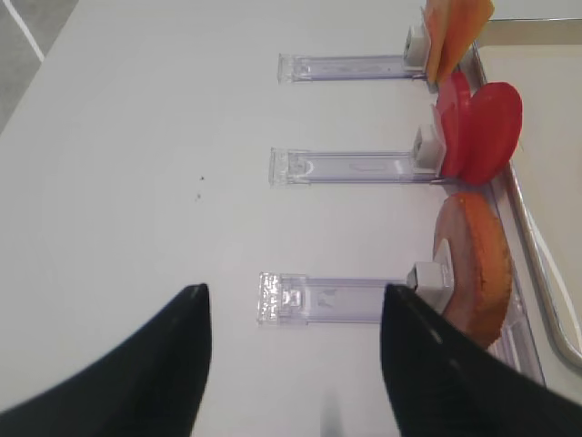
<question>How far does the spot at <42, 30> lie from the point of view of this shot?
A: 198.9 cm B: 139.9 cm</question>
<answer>A</answer>
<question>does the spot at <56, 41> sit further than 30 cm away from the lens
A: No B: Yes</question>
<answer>B</answer>
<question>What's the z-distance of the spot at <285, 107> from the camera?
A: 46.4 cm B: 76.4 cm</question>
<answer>A</answer>
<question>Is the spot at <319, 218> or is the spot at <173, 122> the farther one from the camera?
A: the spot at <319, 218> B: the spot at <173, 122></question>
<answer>B</answer>
